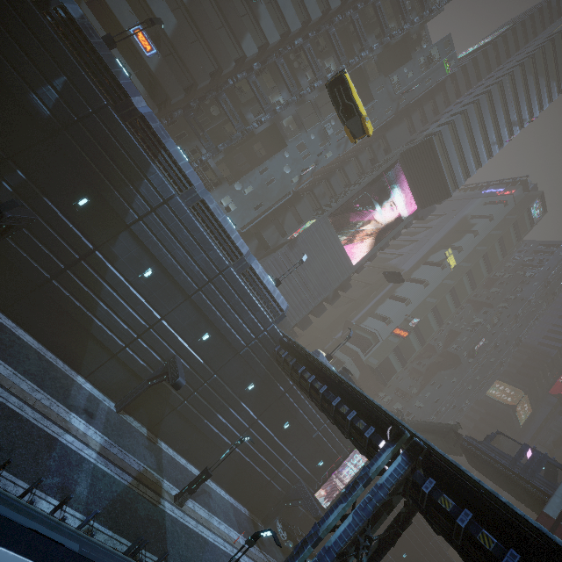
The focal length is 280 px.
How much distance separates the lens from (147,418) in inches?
799

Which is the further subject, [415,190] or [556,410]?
[556,410]

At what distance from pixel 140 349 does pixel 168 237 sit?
25.6 feet

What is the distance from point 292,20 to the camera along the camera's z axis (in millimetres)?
29281

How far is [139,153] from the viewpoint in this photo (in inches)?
682

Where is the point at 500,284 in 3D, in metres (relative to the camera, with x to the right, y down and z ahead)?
(55.89, 1.01, 71.69)

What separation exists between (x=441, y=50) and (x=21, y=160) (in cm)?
5406

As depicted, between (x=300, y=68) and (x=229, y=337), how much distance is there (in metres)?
32.5

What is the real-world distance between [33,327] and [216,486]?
1818 cm

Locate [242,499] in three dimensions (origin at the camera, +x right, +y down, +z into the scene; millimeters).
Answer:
(-3379, 19305, 24859)

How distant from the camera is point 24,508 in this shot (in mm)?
8547

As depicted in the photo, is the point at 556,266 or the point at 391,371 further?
the point at 556,266

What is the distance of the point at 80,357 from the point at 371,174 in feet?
127

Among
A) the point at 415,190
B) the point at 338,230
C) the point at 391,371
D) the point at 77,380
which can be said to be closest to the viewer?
the point at 77,380

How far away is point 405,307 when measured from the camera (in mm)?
57469

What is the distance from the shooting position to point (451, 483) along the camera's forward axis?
1008cm

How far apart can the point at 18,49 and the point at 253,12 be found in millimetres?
22422

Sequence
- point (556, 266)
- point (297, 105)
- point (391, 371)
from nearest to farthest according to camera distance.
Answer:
1. point (297, 105)
2. point (391, 371)
3. point (556, 266)

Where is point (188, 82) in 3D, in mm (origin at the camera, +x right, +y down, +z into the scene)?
(-8747, -18696, 26531)

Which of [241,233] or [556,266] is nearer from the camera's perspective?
[241,233]

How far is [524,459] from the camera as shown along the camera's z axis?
7425 cm

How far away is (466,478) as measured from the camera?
10359mm

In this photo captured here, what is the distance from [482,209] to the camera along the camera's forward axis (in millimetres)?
68312
